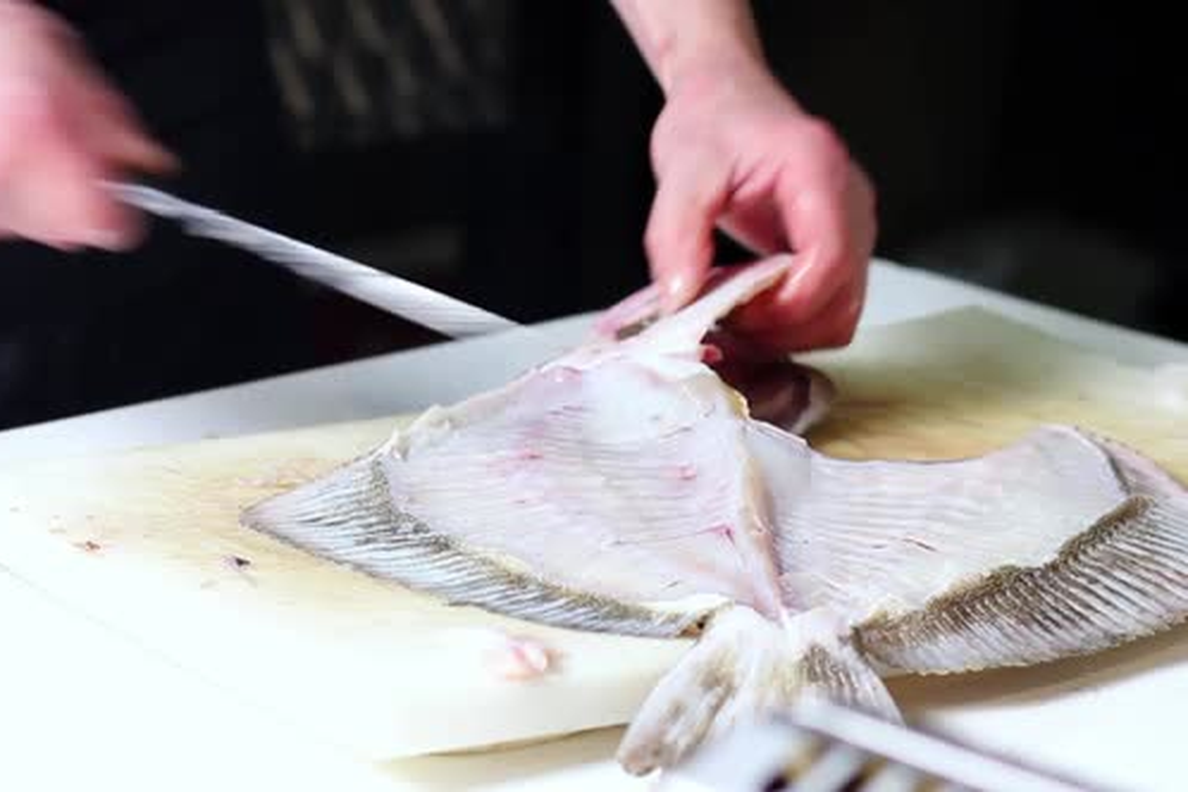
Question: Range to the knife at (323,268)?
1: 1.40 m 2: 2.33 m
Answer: 1: 1.40 m

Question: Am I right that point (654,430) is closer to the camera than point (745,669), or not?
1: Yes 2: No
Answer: 2: No

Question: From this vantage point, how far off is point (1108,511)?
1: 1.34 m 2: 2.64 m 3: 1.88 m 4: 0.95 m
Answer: 1: 1.34 m

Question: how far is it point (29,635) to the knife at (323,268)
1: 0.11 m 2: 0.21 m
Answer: 2: 0.21 m

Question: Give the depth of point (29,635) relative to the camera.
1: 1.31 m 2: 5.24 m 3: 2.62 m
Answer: 1: 1.31 m

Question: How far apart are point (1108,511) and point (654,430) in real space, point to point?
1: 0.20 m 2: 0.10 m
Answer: 1: 0.20 m

